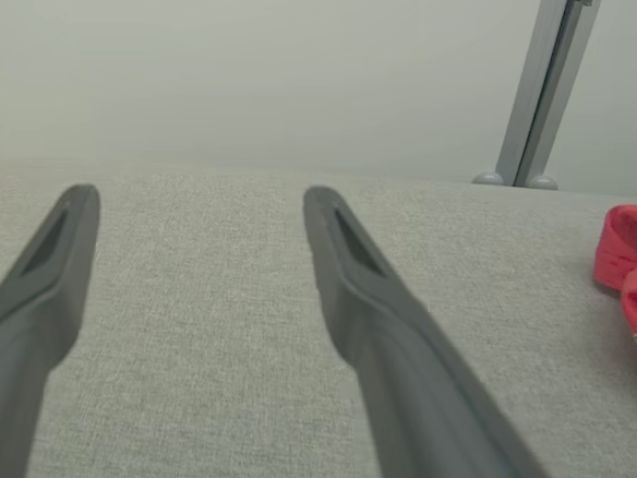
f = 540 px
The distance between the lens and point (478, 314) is 317 millimeters.
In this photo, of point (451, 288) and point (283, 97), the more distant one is point (283, 97).
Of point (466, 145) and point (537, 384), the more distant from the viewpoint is point (466, 145).
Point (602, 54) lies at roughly 689 millimeters from the camera.
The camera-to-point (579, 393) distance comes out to 280 millimeters.
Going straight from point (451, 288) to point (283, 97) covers 449 millimeters.
